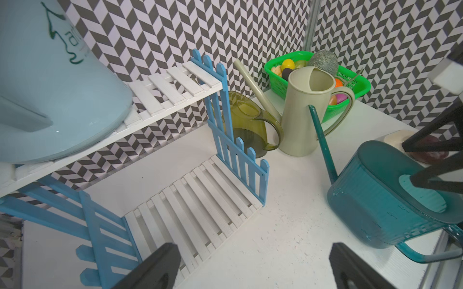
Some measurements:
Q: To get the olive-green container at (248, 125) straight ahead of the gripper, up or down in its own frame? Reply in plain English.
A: For pointing at the olive-green container at (248, 125), the required vertical shift in gripper coordinates is down.
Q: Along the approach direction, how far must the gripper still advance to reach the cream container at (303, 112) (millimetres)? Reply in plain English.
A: The remaining forward travel before the fingers are even with the cream container at (303, 112) is 357 millimetres.
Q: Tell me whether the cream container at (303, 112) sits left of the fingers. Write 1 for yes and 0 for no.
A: 0
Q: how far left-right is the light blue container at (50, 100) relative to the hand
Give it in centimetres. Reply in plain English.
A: The lateral move that lines the hand up with the light blue container at (50, 100) is 16.8 centimetres to the left.
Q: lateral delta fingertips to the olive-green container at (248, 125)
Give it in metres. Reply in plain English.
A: Taken left-right from the claw, the olive-green container at (248, 125) is located 0.023 metres to the right.
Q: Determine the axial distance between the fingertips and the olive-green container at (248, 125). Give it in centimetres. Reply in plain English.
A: Measured along the approach axis, the fingertips are short of the olive-green container at (248, 125) by 40.5 centimetres.
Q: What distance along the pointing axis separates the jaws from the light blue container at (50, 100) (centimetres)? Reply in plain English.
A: Looking down the gripper's axis, the fingertips are behind the light blue container at (50, 100) by 8.3 centimetres.
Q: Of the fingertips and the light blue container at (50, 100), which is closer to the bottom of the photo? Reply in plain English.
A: The fingertips are nearer the bottom of the photo than the light blue container at (50, 100).
